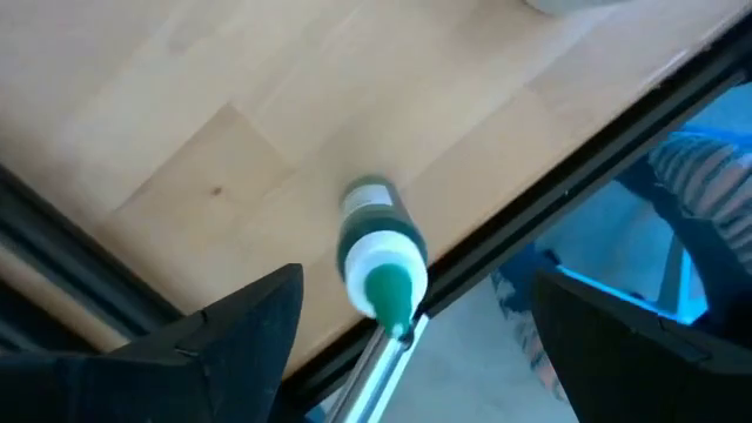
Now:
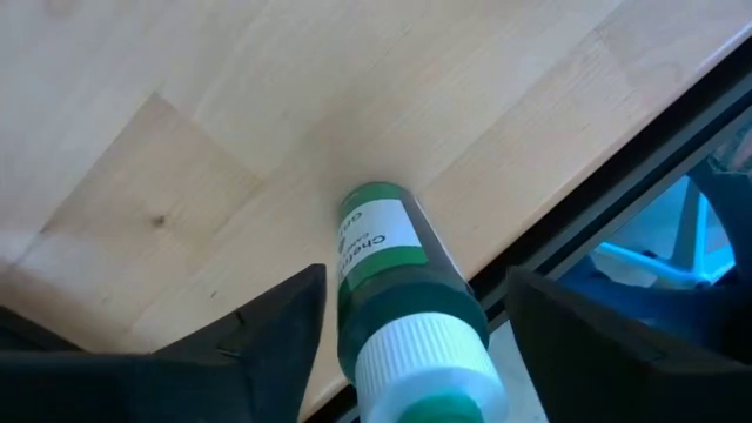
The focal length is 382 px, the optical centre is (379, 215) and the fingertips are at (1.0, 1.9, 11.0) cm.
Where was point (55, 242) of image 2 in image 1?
[143, 201]
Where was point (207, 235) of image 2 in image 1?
[249, 205]
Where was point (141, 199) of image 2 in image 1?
[207, 174]
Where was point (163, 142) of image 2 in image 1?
[228, 137]
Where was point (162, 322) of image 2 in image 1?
[208, 270]
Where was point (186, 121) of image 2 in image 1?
[247, 124]
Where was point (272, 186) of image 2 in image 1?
[299, 172]
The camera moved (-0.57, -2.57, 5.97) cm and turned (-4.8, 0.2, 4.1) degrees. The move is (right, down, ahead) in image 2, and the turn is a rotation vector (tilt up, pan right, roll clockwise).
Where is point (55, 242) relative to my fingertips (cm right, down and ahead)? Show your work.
Same point in image 1: (143, 201)
Lens distortion: small
With the camera's turn undone = (143, 201) rotated by (4.8, -0.2, -4.1) degrees = (138, 186)
Parallax in x = 138 - 55 = 83 px
Pixels from centre = 138 - 379 = -241 px
Depth = (focal length * move right - pixels from centre * move ahead) / parallax = (382 * (-0.57) - (-241) * 5.97) / 83 = (-217.74 - (-1438.77)) / 83 = 1221.03 / 83 = 14.7 cm
Right of the camera: about -12.7 cm
Down from the camera: about 1.1 cm
From the fingertips = (right, down, depth) - fingertips = (-12.7, 1.1, 14.7) - (1.0, 1.9, 11.0) = (-13.7, -0.8, 3.7) cm
If I closed now, would that point be between the fingertips? no
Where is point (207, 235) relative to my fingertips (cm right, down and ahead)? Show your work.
Same point in image 1: (249, 205)
Lens distortion: small
With the camera's turn undone = (249, 205) rotated by (4.8, -0.2, -4.1) degrees = (245, 182)
Parallax in y = 182 - 235 = -53 px
Pixels from centre = 182 - 215 = -33 px
Depth = (focal length * move down - pixels from centre * move ahead) / parallax = (382 * (-2.57) - (-33) * 5.97) / (-53) = (-981.74 - (-197.01)) / (-53) = -784.73 / (-53) = 14.8 cm
Right of the camera = (x - centre x) * depth / focal length = (207 - 379) * 14.8 / 382 = -6.7 cm
Down from the camera = (y - centre y) * depth / focal length = (235 - 215) * 14.8 / 382 = 0.8 cm
From the fingertips = (right, down, depth) - fingertips = (-6.7, 0.8, 14.8) - (1.0, 1.9, 11.0) = (-7.7, -1.1, 3.8) cm
If I closed now, would that point be between the fingertips? no
